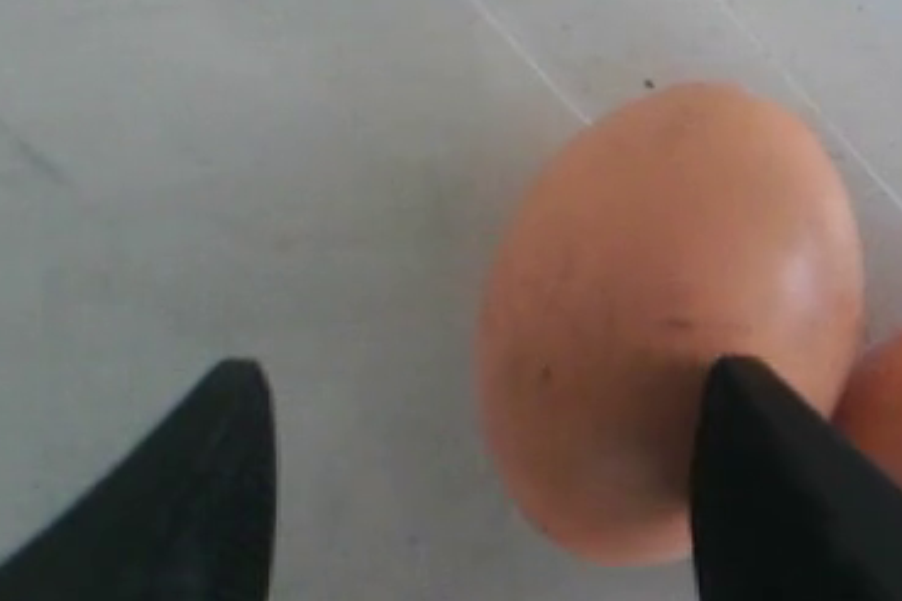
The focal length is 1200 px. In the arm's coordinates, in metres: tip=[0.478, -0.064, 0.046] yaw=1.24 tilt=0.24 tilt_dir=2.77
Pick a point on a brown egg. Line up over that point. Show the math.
Brown egg: at (685, 238)
Going straight down, the gripper lands at: (496, 399)
Gap right in the image ≈ 0.019 m
Gap up in the image ≈ 0.020 m
Image right, in the arm's axes = (cos(yaw), sin(yaw)) = (cos(1.24), sin(1.24)) = (0.325, 0.946)
Image up, in the arm's axes = (-sin(yaw), cos(yaw)) = (-0.946, 0.325)
Move = gap right × image right + gap up × image up = 0.019 × (0.325, 0.946) + 0.020 × (-0.946, 0.325) = (-0.013, 0.024) m
Goal = tip + move = (0.478, -0.064) + (-0.013, 0.024) = (0.465, -0.040) m
Distance to move = √((-0.013)² + 0.024²) = 0.027 m
Lined up to begin with (within 0.02 m)? 0.027 ≥ 0.02, so no
